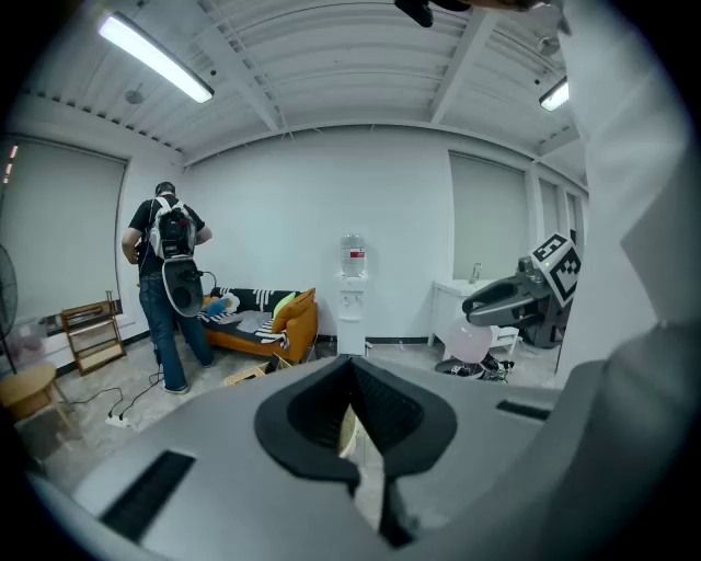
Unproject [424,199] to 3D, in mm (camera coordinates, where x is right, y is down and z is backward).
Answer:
(959, -997, -1899)

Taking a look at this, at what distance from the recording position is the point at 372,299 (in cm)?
204.7

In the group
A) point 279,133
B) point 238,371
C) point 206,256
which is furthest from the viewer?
point 206,256

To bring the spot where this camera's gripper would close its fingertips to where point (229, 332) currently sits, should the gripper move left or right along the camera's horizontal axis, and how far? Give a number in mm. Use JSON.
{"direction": "left", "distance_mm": 1233}

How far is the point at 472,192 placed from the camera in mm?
1876

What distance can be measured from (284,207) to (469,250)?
2.554 m

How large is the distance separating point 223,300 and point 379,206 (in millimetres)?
2420

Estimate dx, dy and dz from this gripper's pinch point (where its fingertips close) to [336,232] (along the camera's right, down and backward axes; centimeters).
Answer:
(-16.7, -60.5, -187.6)

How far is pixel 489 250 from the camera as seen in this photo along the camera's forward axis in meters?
1.941

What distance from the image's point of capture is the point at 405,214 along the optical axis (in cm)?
192.8

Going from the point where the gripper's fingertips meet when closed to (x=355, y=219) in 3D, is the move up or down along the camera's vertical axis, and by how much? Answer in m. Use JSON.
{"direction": "up", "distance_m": 0.766}

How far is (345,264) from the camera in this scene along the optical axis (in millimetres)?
1835

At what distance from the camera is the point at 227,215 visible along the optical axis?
6.610ft

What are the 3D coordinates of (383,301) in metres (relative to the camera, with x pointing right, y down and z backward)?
(0.432, 0.309, -2.043)

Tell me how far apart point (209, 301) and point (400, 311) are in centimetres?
263.2

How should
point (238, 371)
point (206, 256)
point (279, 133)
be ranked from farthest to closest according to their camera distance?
1. point (206, 256)
2. point (279, 133)
3. point (238, 371)

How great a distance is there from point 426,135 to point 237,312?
11.931ft

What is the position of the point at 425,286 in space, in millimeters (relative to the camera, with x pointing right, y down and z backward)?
(972, 116, -2001)

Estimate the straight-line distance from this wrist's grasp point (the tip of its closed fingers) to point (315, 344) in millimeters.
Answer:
1979

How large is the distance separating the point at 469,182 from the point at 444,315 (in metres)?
1.911

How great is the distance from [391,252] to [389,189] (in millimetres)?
814

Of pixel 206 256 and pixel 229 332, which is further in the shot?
pixel 206 256

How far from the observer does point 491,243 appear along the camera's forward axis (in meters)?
1.930

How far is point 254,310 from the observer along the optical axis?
6.634 feet

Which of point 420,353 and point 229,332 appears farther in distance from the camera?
point 420,353

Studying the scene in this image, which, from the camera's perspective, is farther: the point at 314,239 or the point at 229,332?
the point at 314,239

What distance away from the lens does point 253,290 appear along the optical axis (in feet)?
6.845
